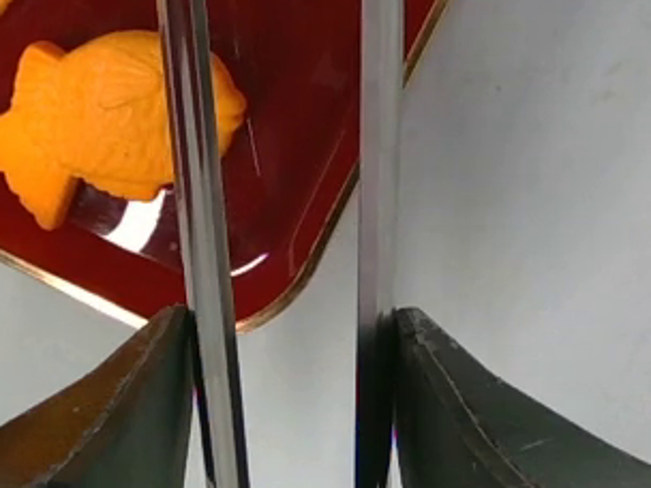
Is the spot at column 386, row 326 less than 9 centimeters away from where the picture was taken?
No.
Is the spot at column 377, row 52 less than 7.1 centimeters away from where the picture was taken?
No.
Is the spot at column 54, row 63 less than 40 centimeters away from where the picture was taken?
Yes.
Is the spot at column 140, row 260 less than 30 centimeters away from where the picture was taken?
Yes.
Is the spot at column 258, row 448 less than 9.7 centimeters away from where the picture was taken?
No.
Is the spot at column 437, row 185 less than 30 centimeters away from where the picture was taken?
Yes.
